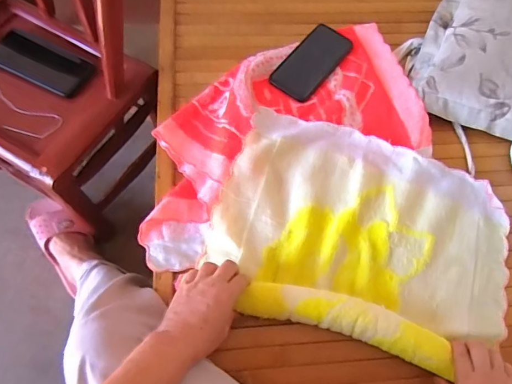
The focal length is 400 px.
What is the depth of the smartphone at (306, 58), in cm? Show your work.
Edge pixels: (338, 31), (284, 93)
True size across the line of sight ≈ 13.9 cm
Apparent size = √((338 − 284)² + (93 − 31)²) = 82 px
Depth = focal length × true size / apparent size = 400 × 13.9 / 82 = 67.8 cm
